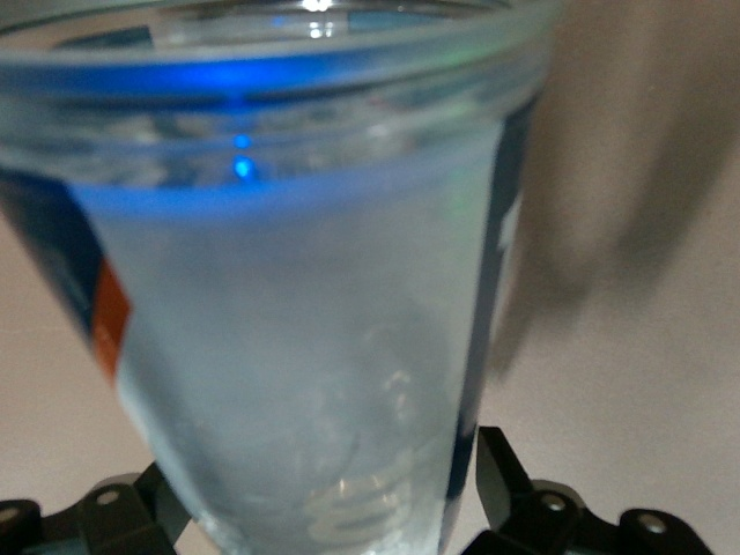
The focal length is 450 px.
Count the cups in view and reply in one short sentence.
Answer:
There is one cup in view.
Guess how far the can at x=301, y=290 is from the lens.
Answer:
0.104 metres
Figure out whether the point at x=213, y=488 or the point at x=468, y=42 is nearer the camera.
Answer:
the point at x=468, y=42
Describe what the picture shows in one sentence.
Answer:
A clear cup with dark blue and orange markings sits between two black gripper fingers against a plain light beige surface.
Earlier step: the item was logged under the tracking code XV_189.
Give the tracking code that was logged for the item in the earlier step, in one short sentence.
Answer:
The item's tracking code was XV_189.
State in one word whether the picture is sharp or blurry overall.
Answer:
Blurry
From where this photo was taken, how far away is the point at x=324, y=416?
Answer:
0.110 metres
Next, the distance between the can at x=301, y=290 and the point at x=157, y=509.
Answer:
0.069 metres
